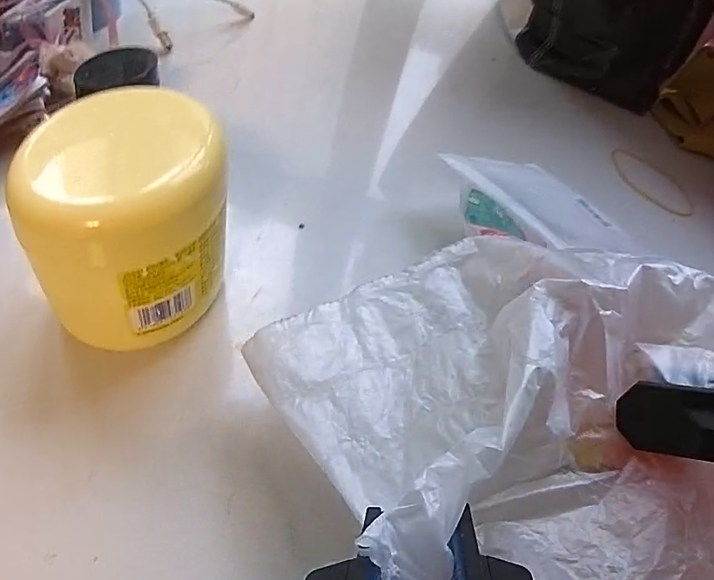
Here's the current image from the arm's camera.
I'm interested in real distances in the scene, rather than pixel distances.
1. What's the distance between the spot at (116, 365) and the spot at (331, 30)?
That's roughly 0.322 m.
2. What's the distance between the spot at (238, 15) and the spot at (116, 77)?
That's roughly 0.181 m.
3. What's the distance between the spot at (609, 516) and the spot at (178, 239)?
That's roughly 0.155 m.
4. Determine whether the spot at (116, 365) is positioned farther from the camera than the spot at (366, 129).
No
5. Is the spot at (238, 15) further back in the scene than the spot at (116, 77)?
Yes
